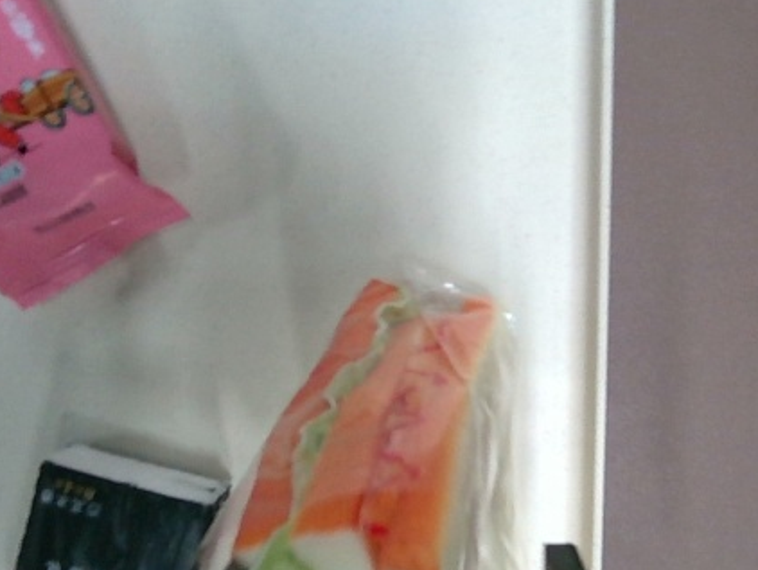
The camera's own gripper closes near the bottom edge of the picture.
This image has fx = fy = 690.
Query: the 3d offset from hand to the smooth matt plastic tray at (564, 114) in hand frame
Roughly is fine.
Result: 4 centimetres right, 11 centimetres up, 9 centimetres forward
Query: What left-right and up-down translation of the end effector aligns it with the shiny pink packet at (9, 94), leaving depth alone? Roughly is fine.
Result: 11 centimetres left, 11 centimetres up
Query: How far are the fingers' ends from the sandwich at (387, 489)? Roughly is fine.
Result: ~3 centimetres
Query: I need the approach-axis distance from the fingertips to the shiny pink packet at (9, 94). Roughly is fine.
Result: ~4 centimetres
